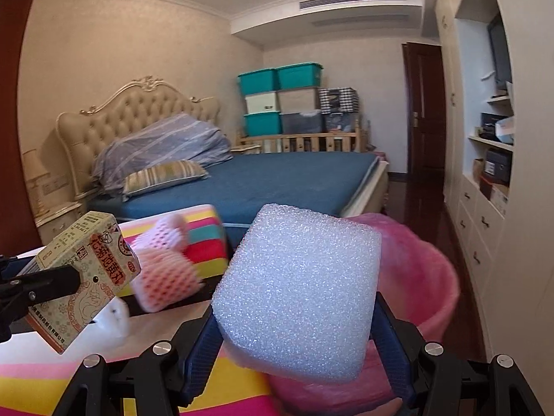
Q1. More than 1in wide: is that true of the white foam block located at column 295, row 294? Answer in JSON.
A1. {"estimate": true}

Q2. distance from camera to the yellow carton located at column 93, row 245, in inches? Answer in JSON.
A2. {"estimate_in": 5.3}

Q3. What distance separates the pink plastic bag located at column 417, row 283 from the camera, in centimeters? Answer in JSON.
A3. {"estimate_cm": 27.4}

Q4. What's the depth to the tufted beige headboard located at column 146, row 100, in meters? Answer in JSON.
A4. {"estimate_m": 1.945}

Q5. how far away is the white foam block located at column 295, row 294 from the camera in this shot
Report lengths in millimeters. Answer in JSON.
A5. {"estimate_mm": 93}

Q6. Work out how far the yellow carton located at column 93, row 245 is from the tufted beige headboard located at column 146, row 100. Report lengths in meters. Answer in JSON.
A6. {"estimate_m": 2.610}

